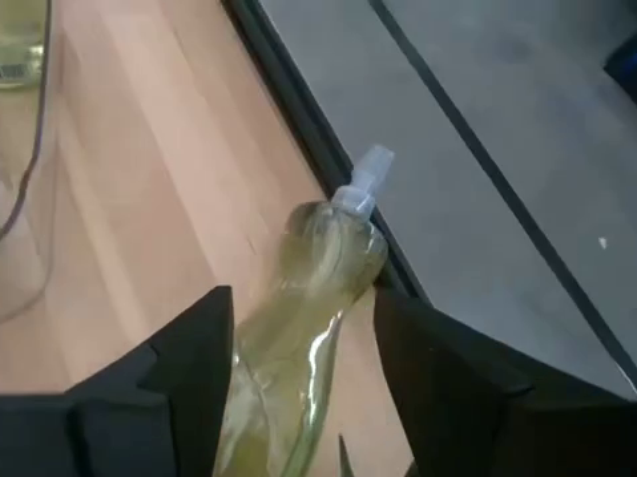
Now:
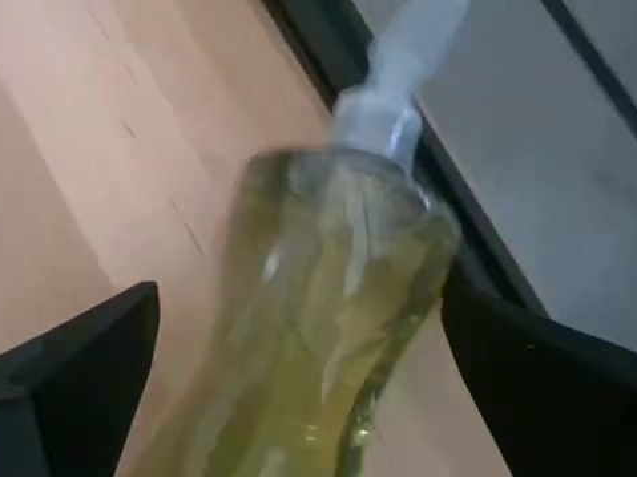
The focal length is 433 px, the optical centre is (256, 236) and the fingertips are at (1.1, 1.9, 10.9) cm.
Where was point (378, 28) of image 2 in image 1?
[353, 161]
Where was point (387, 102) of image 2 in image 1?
[359, 191]
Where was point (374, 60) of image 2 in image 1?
[354, 174]
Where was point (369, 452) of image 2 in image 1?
[333, 376]
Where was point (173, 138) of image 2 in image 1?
[243, 192]
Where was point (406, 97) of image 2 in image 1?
[368, 190]
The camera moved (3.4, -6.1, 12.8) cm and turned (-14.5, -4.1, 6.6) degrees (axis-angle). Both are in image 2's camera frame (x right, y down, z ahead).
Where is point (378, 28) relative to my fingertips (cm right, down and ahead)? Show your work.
In image 1: (353, 161)
Lens distortion: small
Corrected for the turn = (353, 161) rotated by (14.5, 4.1, -6.6) degrees = (379, 23)
Disparity in y = 23 − 28 = -5 px, too small to triangulate
Depth by eye ≈ 16.4 cm
Right of the camera = (x − centre x) × depth ÷ focal length = (378 − 256) × 16.4 ÷ 433 = 4.6 cm
Down from the camera = (y − centre y) × depth ÷ focal length = (28 − 236) × 16.4 ÷ 433 = -7.9 cm
Offset = (right, down, depth) − fingertips = (4.6, -7.9, 16.4) − (1.1, 1.9, 10.9) = (3.5, -9.8, 5.5) cm
Is that point where the fingertips would close? no
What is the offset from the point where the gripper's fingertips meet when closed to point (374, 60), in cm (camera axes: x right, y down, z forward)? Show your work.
In image 1: (354, 174)
Lens distortion: small, but there's too little parallax to triangulate reliably
Depth by eye ≈ 15.7 cm
Right of the camera = (x − centre x) × depth ÷ focal length = (374 − 256) × 15.7 ÷ 433 = 4.3 cm
Down from the camera = (y − centre y) × depth ÷ focal length = (60 − 236) × 15.7 ÷ 433 = -6.4 cm
Offset = (right, down, depth) − fingertips = (4.3, -6.4, 15.7) − (1.1, 1.9, 10.9) = (3.2, -8.3, 4.8) cm
Is that point where the fingertips would close? no
